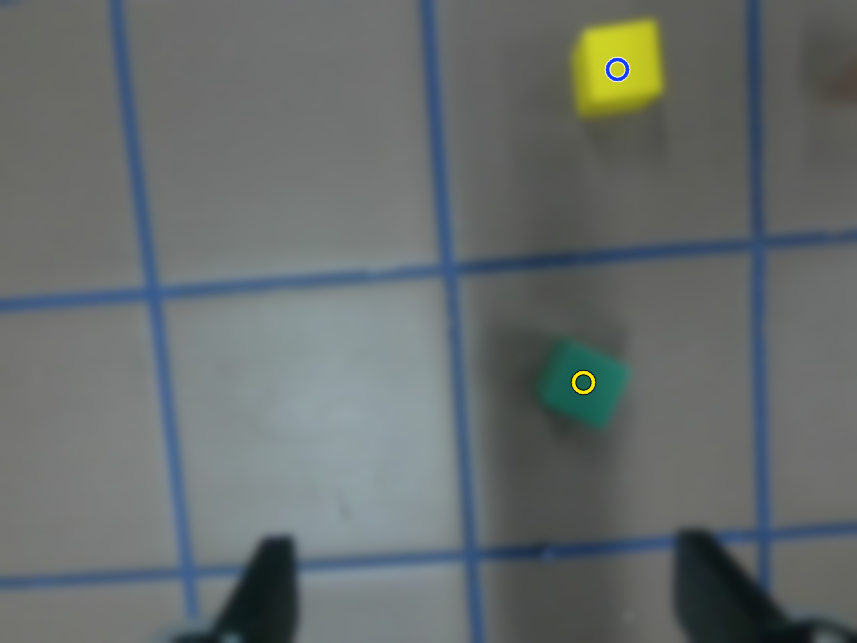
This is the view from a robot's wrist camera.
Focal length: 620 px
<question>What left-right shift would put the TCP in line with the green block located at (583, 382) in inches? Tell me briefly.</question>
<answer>3.7in to the right, approximately.</answer>
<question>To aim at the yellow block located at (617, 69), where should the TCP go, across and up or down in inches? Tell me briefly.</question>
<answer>The move is 4.4in to the right and 7.9in up.</answer>
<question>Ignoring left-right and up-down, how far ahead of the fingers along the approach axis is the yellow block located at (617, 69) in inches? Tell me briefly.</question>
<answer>Approx. 11.4in.</answer>
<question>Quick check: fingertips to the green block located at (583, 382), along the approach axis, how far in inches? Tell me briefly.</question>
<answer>11.3in.</answer>
